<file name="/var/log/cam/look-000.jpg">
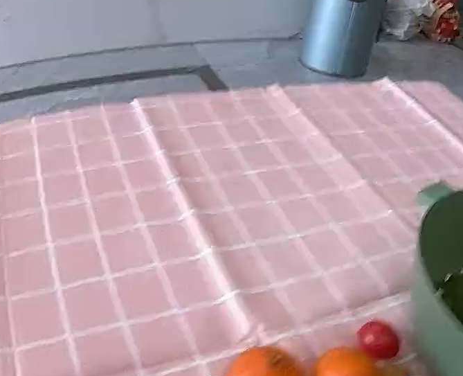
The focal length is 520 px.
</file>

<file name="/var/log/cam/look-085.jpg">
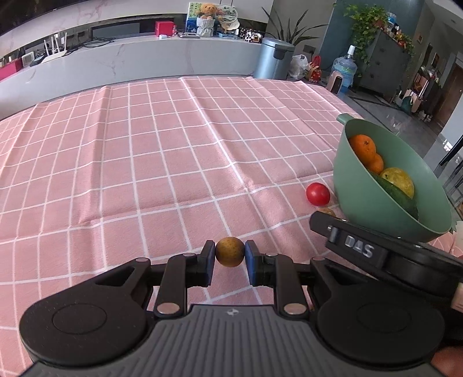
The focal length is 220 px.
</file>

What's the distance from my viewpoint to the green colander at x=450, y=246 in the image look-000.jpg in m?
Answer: I'd say 0.37 m.
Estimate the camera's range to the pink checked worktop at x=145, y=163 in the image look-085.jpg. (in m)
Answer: The pink checked worktop at x=145, y=163 in the image look-085.jpg sits about 0.24 m away.
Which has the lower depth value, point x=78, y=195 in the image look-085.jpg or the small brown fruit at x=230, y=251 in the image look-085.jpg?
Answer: The small brown fruit at x=230, y=251 in the image look-085.jpg is nearer the lens.
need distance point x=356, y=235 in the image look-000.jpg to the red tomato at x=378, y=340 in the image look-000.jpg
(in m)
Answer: Roughly 0.13 m.
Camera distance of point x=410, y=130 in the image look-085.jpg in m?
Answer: About 1.98 m from the camera.
